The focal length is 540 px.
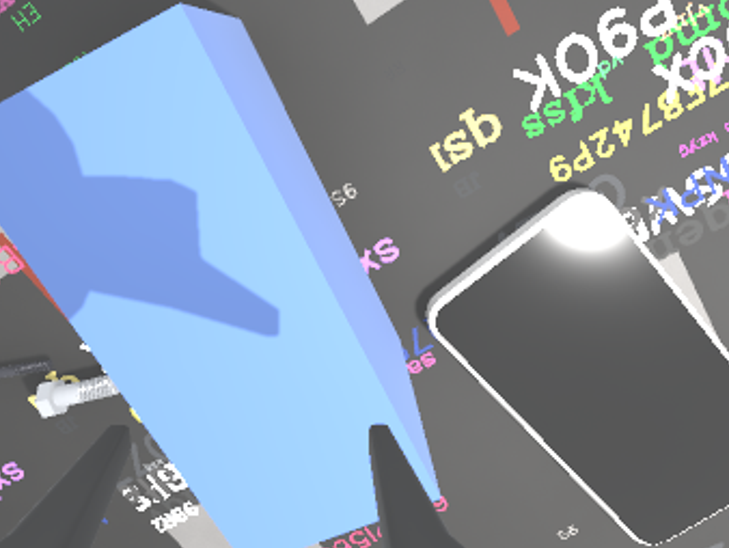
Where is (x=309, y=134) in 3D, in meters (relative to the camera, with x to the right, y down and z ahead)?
(-0.019, -0.046, 0.174)

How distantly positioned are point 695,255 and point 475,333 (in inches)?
3.25

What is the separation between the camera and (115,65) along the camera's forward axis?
93mm

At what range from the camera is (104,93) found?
0.309 ft

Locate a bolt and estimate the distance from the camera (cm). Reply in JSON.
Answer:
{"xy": [67, 393], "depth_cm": 19.6}

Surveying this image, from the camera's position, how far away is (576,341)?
0.204m

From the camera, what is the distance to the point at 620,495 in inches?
9.27

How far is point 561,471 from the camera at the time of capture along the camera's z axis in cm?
23.9

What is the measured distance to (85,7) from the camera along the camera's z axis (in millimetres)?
152

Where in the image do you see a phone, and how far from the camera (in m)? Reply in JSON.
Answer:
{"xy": [613, 370], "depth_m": 0.210}

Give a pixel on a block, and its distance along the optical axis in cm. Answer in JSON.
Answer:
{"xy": [205, 275], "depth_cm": 11.1}

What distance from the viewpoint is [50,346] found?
0.650 ft

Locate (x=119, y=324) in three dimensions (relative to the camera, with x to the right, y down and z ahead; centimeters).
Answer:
(-5.4, 1.1, 11.4)

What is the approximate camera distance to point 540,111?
177mm
